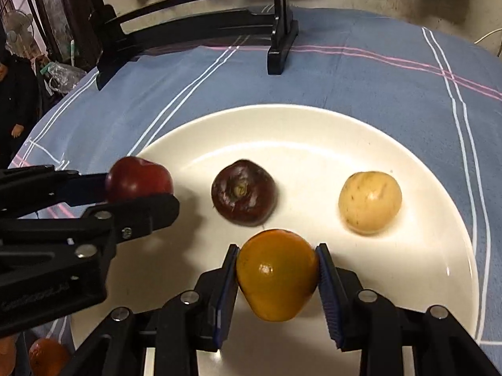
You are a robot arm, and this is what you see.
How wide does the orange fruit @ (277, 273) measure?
approximately 3.7 cm

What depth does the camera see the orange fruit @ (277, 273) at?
approximately 9.5 cm

